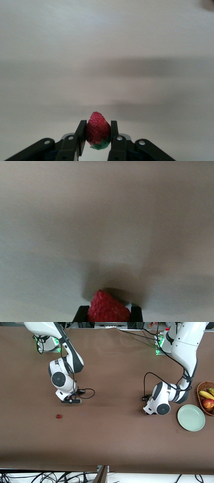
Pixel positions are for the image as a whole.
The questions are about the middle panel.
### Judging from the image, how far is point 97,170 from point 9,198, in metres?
About 0.047 metres.

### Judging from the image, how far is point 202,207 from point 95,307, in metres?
About 0.088 metres.

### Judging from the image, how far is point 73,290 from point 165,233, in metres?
About 0.076 metres.

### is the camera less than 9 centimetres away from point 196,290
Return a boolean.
False

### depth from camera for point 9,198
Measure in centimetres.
About 10.9 centimetres.

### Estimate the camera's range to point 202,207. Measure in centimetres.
About 9.5 centimetres.

